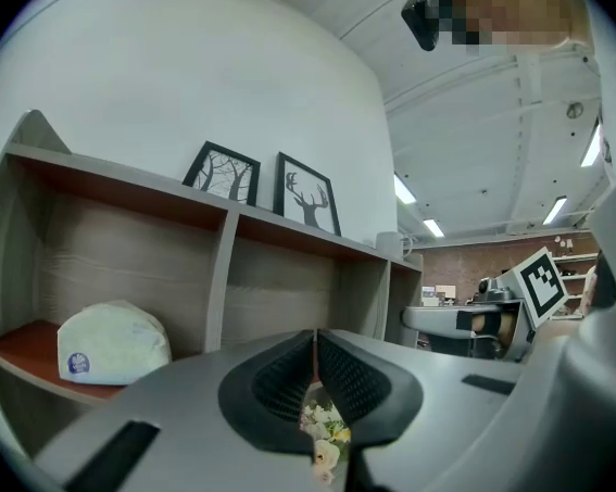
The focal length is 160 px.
i need the depth for the spot at (192, 134)
234 mm.
Compute the norm of the vector from the spot at (369, 361) to the deer silhouette at (310, 213).
286 mm.
Out of the deer silhouette at (310, 213) and the spot at (391, 140), which is closer in?
The deer silhouette at (310, 213).
When you look at this photo, can you tell me which of the two, the spot at (379, 189) or the spot at (369, 361), is positioned farther away from the camera that took it?
The spot at (379, 189).
From this vantage point, how far off is the spot at (450, 223)?
3102 mm.
distance camera the spot at (389, 188)
668 mm.
If I'm looking through this camera, how far away is the spot at (321, 113)?
449 mm.
